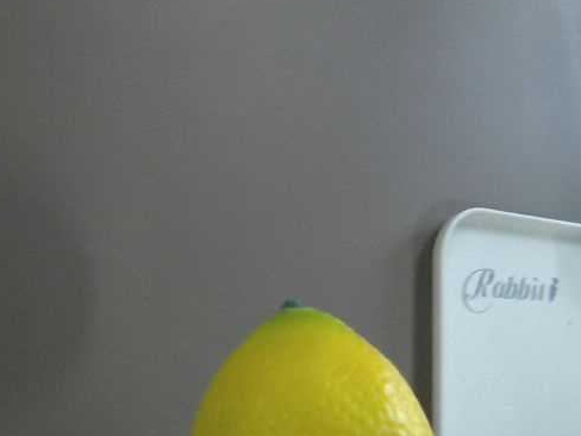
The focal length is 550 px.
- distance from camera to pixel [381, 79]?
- 13.6 inches
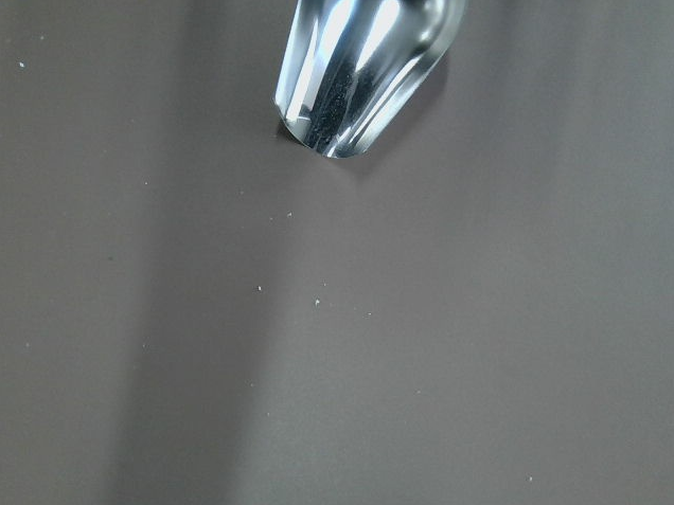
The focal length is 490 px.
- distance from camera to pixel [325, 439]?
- 13.3 inches
